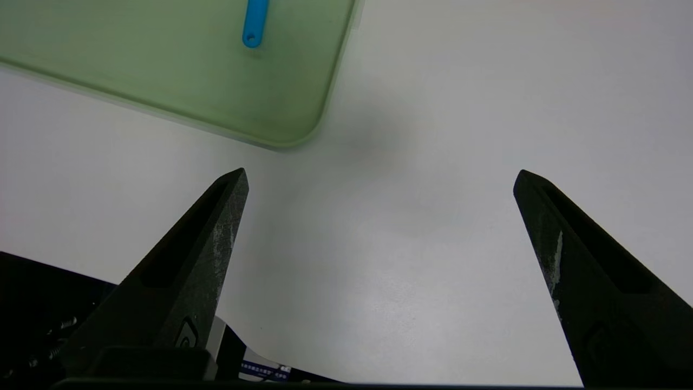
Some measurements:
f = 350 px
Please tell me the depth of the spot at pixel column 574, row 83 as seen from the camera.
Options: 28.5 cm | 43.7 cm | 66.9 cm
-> 28.5 cm
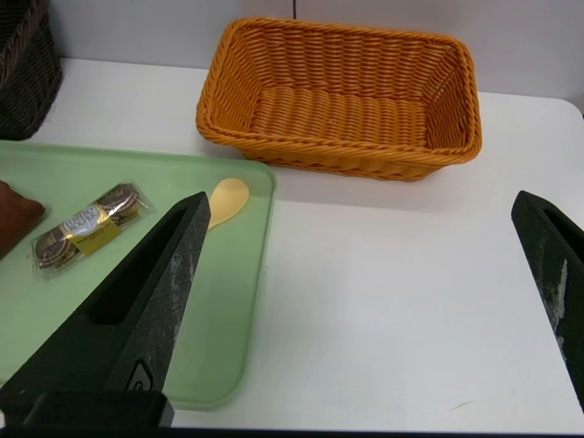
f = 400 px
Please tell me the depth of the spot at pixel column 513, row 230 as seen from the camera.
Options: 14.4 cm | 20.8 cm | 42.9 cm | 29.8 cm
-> 42.9 cm
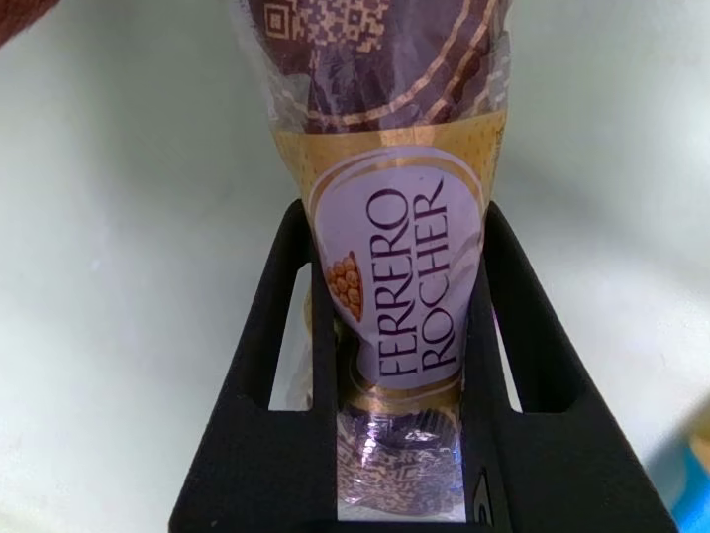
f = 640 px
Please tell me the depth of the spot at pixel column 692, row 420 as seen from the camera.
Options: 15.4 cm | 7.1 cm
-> 15.4 cm
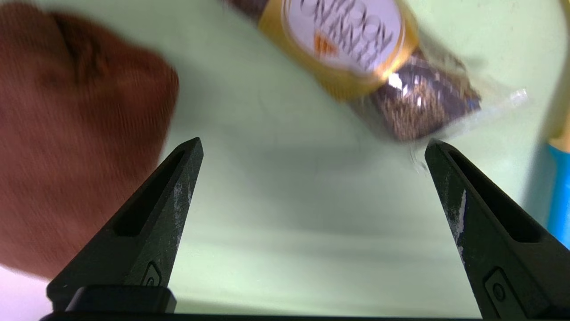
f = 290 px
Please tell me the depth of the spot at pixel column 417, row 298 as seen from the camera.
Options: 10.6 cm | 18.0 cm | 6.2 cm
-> 18.0 cm
